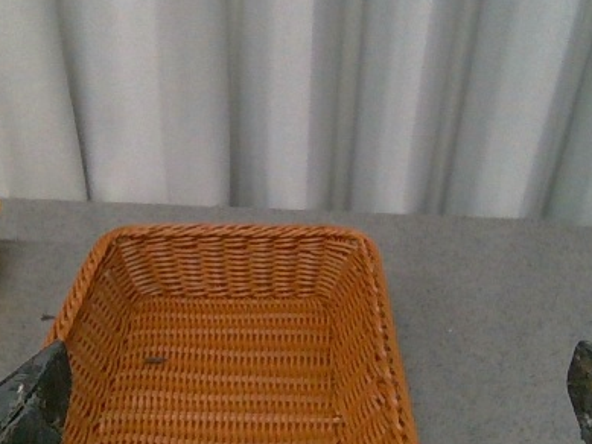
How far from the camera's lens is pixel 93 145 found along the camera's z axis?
698mm

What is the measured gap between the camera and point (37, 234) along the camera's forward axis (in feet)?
2.14

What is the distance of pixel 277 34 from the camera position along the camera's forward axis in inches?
24.43

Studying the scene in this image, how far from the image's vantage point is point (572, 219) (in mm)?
743

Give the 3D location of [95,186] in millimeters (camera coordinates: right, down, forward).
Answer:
(-246, -44, 727)

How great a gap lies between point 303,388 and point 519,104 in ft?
1.30

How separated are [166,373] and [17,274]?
22.6 cm

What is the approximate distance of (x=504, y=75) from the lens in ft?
2.14

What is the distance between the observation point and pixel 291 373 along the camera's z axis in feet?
1.53

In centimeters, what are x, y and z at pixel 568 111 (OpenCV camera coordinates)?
(29.7, -12.1, 67.9)

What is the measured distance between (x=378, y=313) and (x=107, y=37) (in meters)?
0.41

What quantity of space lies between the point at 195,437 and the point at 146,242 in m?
0.19

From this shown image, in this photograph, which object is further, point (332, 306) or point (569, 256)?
point (569, 256)

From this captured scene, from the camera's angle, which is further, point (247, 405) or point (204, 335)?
point (204, 335)

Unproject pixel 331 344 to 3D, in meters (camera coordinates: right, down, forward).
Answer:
(0.028, 0.100, 0.497)

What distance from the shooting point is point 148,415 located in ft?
1.40

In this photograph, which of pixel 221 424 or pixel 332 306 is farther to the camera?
pixel 332 306

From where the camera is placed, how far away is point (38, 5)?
59.2 centimetres

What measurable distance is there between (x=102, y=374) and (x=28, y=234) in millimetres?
273

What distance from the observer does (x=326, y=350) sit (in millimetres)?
492

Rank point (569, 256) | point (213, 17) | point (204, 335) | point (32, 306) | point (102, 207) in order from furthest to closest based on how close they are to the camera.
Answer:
point (102, 207)
point (569, 256)
point (213, 17)
point (32, 306)
point (204, 335)

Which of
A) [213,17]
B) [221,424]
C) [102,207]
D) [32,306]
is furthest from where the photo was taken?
[102,207]

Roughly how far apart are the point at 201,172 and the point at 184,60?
134 mm
